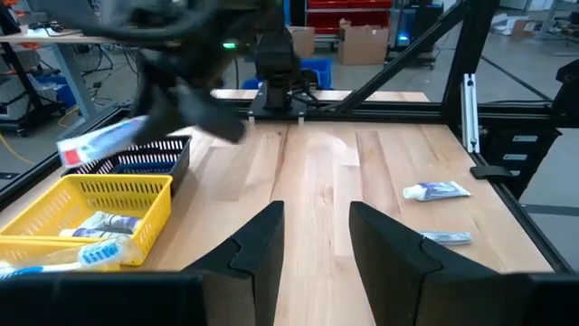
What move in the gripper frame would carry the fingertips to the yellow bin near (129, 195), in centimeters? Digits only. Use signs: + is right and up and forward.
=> -23.5, -12.0, 26.7
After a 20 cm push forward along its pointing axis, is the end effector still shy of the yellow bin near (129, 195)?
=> yes
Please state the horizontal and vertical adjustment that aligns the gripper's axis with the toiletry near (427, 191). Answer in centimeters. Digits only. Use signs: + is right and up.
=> 18.0, -11.9
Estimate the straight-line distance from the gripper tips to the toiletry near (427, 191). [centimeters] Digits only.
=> 35.2
